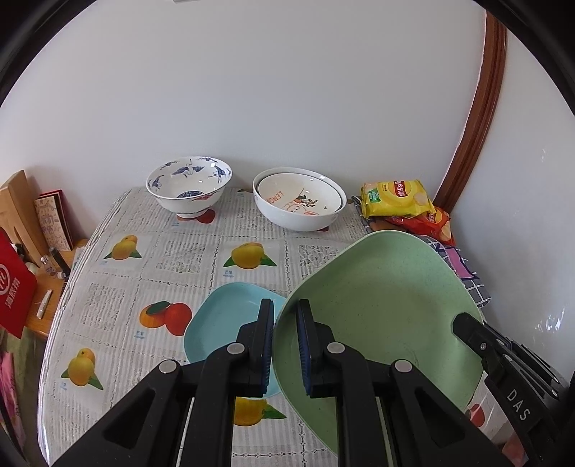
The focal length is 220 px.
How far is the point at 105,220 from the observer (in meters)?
0.382

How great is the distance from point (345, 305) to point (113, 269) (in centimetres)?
38.3

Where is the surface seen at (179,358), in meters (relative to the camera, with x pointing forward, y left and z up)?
(0.240, 0.135, -0.141)

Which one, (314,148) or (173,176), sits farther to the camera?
(314,148)

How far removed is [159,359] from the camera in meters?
0.232

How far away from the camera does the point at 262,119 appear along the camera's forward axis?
437 millimetres

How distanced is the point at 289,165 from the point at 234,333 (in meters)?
0.417

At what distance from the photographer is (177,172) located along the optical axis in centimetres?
44.7

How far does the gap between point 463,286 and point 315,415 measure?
135 mm

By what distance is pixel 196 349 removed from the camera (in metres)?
0.239

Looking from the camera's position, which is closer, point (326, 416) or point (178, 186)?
point (326, 416)

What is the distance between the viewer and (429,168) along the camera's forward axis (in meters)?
0.551

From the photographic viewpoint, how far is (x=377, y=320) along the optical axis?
13.8 cm

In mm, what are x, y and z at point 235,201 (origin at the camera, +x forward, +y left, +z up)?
(495, 112, 113)

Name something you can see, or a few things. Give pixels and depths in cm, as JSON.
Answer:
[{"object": "blue-and-white bowl", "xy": [189, 185], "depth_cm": 46.9}, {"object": "white bowl marked LEMON", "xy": [300, 201], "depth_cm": 50.5}, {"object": "tablecloth", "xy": [173, 259], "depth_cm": 34.9}]

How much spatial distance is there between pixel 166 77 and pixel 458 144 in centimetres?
83.5

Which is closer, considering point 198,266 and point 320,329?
point 320,329

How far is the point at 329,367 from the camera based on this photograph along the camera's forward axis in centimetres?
7.3
